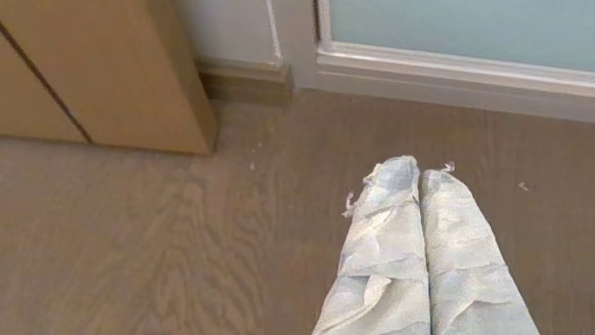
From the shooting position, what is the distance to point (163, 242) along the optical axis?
0.799 metres

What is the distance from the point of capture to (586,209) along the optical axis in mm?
778

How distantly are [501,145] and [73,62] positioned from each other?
55.2 centimetres

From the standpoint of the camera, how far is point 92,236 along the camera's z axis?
2.657 feet

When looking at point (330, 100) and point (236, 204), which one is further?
point (330, 100)

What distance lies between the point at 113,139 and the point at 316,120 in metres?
0.273

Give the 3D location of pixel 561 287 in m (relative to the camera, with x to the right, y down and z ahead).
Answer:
(0.335, 0.152, 0.731)

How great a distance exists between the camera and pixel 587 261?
2.441 feet

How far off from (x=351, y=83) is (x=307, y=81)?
0.064m

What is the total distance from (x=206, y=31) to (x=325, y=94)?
197 mm

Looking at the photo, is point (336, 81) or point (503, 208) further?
point (336, 81)

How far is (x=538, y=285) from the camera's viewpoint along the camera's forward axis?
2.410 ft

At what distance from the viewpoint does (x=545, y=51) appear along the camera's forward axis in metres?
0.754

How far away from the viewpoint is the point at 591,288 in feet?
2.384

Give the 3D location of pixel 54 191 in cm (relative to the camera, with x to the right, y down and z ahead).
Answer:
(-32.5, 3.4, 84.6)

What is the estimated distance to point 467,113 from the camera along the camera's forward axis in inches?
33.89
